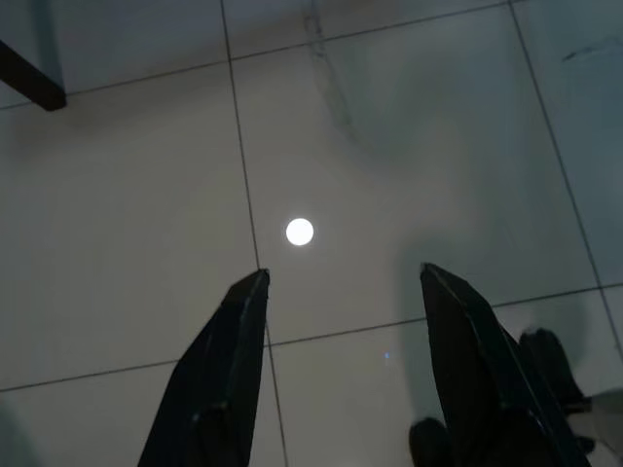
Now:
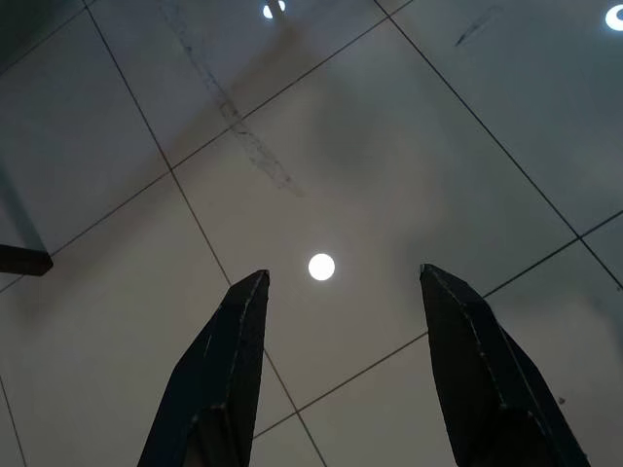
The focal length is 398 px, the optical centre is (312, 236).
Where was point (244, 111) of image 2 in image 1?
[329, 33]
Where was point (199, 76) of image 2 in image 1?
out of view
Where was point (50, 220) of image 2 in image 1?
[79, 57]
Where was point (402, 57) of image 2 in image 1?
[506, 50]
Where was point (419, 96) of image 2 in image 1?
[506, 94]
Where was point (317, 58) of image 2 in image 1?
[422, 14]
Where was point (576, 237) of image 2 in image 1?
[597, 286]
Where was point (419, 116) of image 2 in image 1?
[498, 113]
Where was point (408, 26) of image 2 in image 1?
[524, 21]
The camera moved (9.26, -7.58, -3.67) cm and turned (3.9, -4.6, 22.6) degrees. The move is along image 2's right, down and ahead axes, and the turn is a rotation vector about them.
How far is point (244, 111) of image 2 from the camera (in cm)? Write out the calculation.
Match in image 1: (329, 33)
Lens distortion: small
Corrected for the turn = (329, 33) rotated by (-3.9, 4.6, -22.6) degrees = (287, 68)
Disparity in x = 287 − 244 = 43 px
Pixels from centre = 287 − 312 = -25 px
Depth = (focal length × move right − pixels from centre × move ahead) ÷ disparity = (398 × 9.26 − (-25) × (-3.67)) ÷ 43 = (3685.48 − 91.75) ÷ 43 = 3593.73 ÷ 43 = 83.6 cm
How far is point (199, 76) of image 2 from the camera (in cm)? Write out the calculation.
Match in image 1: out of view, so can't triangulate
Depth by eye ≈ 88.9 cm
